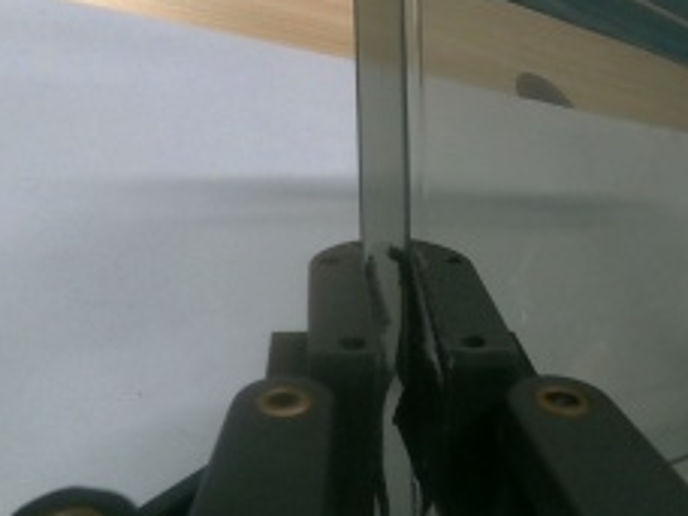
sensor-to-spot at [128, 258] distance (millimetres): 143
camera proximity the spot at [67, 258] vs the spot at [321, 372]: spot at [321, 372]
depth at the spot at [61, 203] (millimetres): 141
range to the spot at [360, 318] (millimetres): 88
